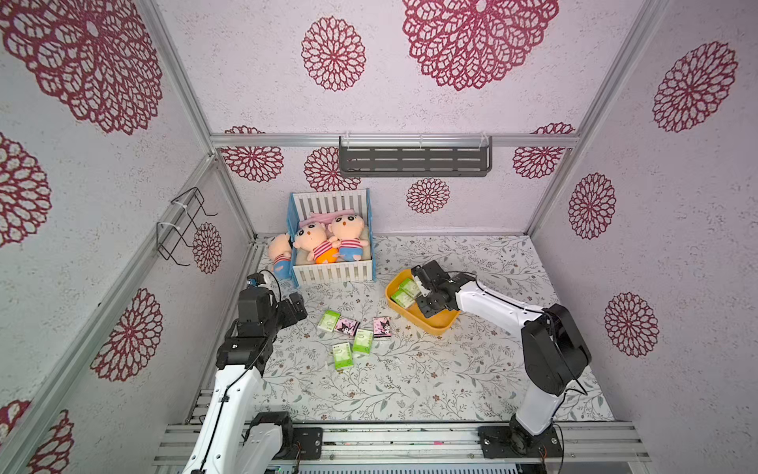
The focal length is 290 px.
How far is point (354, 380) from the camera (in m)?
0.86
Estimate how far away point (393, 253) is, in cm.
118.1
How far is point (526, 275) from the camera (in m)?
1.11
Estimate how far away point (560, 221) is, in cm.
109.8
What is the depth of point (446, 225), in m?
1.27
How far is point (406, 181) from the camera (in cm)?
110.2
